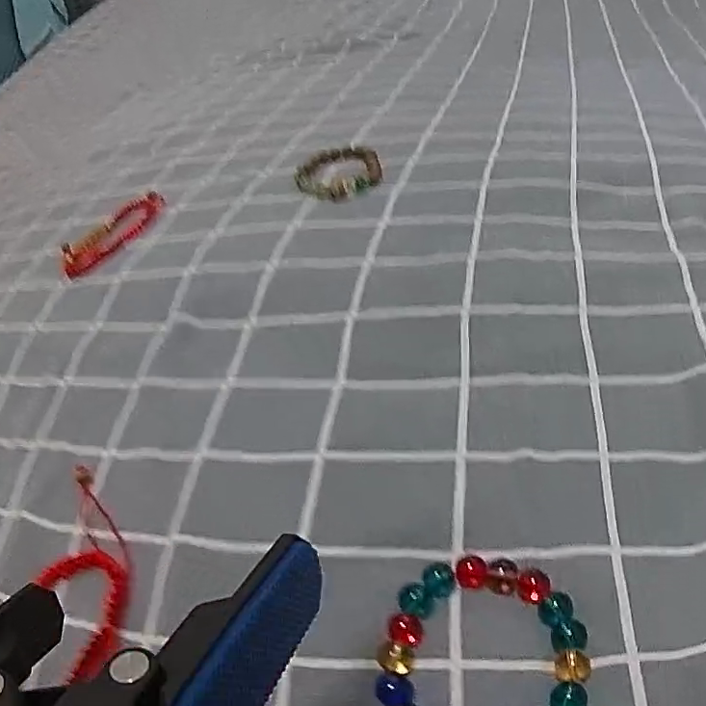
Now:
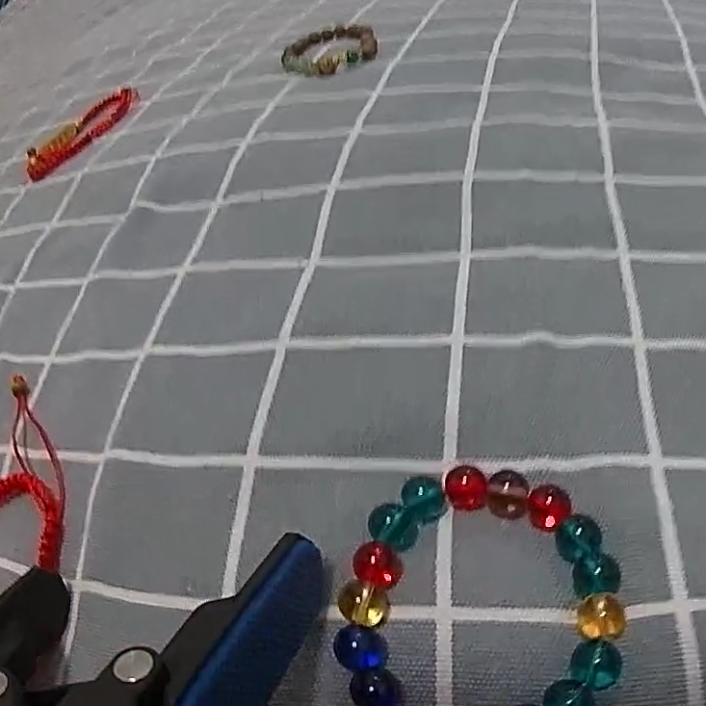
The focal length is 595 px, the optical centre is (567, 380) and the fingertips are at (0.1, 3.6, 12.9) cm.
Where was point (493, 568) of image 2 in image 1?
[492, 632]
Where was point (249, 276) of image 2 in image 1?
[286, 394]
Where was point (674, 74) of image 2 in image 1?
[644, 198]
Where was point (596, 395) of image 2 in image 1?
[570, 499]
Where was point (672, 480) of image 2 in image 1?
[628, 564]
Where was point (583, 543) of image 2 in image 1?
[558, 612]
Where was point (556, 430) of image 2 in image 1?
[538, 527]
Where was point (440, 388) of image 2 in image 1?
[449, 494]
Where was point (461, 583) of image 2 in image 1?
[468, 642]
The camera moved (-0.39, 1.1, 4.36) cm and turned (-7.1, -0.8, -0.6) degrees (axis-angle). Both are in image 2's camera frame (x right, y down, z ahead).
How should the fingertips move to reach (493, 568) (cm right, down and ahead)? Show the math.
Match in image 1: (492, 632)
Lens distortion: too large to triangulate
Depth by eye ≈ 12.0 cm
Right of the camera ≈ -1.6 cm
Down from the camera ≈ 4.0 cm
From the fingertips = (right, down, depth) − fingertips = (-1.6, 4.0, 12.0) − (0.1, 3.6, 12.9) = (-1.7, 0.4, -0.9) cm
If I closed now, would that point be between the fingertips? yes
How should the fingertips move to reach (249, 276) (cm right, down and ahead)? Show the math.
Match in image 1: (286, 394)
Lens distortion: too large to triangulate
Depth by eye ≈ 16.7 cm
Right of the camera ≈ -10.0 cm
Down from the camera ≈ -3.3 cm
From the fingertips = (right, down, depth) − fingertips = (-10.0, -3.3, 16.7) − (0.1, 3.6, 12.9) = (-10.1, -6.9, 3.8) cm
If I closed now, would that point be between the fingertips? no
